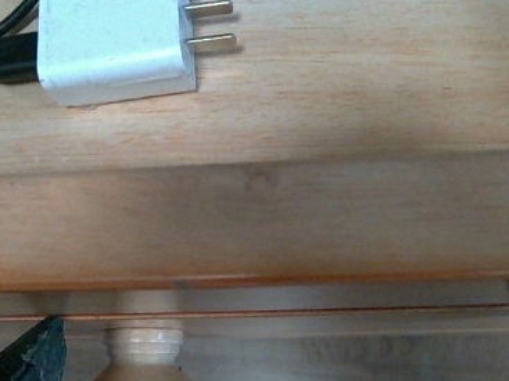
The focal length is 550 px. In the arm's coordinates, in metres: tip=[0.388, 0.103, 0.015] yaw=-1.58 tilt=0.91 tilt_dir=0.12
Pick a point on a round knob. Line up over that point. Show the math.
Round knob: pixel (142, 377)
Spot straight below the gripper: (277, 325)
Error right in the picture ≈ -0.024 m
Error up in the picture ≈ -0.009 m
Picture right, in the arm's axes = (cos(yaw), sin(yaw)) = (cos(-1.58), sin(-1.58)) = (-0.009, -1.000)
Picture up, in the arm's axes = (-sin(yaw), cos(yaw)) = (1.000, -0.009)
Move = error right × picture right + error up × picture up = -0.024 × (-0.009, -1.000) + (-0.009) × (1.000, -0.009) = (-0.009, 0.024) m
New position = tip + move = (0.388, 0.103) + (-0.009, 0.024) = (0.379, 0.127) m
Length of the move = √((-0.009)² + 0.024²) = 0.026 m
Lined up before the move (within 0.02 m)? 0.026 ≥ 0.02, so no
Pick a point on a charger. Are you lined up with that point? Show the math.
Charger: pixel (114, 39)
Spot straight below the gripper: (277, 325)
Error right in the picture ≈ -0.043 m
Error up in the picture ≈ 0.077 m
Picture right, in the arm's axes = (cos(yaw), sin(yaw)) = (cos(-1.58), sin(-1.58)) = (-0.009, -1.000)
Picture up, in the arm's axes = (-sin(yaw), cos(yaw)) = (1.000, -0.009)
Move = error right × picture right + error up × picture up = -0.043 × (-0.009, -1.000) + 0.077 × (1.000, -0.009) = (0.077, 0.042) m
New position = tip + move = (0.388, 0.103) + (0.077, 0.042) = (0.465, 0.145) m
Length of the move = √(0.077² + 0.042²) = 0.088 m
Lined up (within 0.02 m)? 0.088 ≥ 0.02, so no
